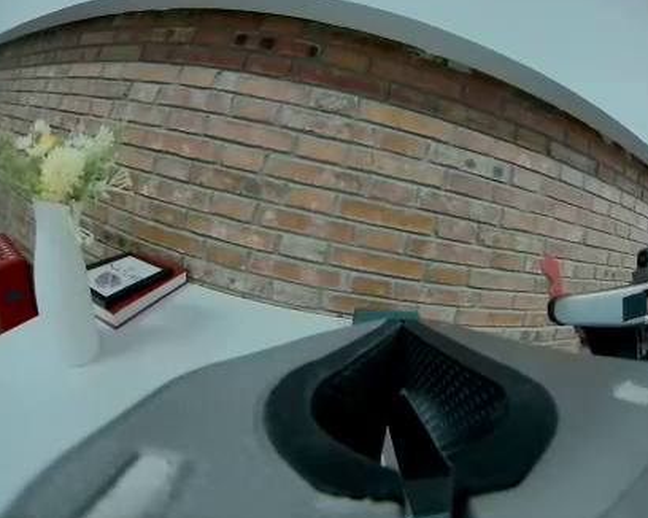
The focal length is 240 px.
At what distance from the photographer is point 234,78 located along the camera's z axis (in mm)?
492

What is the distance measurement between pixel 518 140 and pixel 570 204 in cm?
28.6

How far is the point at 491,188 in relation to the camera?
1.601 ft

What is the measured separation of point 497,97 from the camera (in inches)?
16.25

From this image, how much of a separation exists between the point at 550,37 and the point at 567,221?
541 mm

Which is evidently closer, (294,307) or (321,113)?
(321,113)

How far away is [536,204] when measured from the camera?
0.48m

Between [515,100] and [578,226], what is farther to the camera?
[578,226]

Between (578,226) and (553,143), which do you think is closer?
(553,143)

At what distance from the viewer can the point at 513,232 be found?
514mm

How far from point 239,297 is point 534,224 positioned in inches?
32.44

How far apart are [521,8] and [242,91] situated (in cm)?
70.0

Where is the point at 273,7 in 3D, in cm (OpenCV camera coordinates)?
(-15.6, -53.2, 36.6)

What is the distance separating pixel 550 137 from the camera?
416 millimetres

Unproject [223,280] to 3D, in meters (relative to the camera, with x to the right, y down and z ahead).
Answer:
(-0.257, 0.059, 0.634)

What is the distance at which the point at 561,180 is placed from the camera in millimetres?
448

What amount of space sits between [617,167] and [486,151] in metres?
0.60

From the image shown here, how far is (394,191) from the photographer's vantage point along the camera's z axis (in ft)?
1.71

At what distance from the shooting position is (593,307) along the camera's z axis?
0.374ft

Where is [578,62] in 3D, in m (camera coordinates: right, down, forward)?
(0.583, -0.452, 0.230)

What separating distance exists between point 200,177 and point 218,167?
0.175 feet
